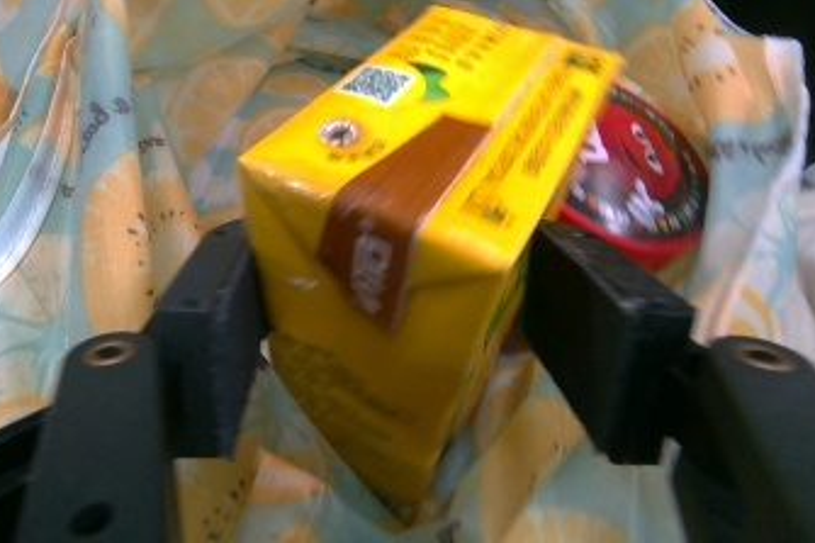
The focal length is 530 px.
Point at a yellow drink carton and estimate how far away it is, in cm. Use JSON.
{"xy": [412, 203], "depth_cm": 6.8}
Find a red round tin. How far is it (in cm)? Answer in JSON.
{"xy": [643, 166], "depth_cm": 14.6}
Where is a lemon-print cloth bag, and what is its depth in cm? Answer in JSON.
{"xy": [47, 203], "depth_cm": 11.9}
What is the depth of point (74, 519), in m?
0.04
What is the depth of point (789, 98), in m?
0.13
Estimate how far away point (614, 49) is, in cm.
20.8
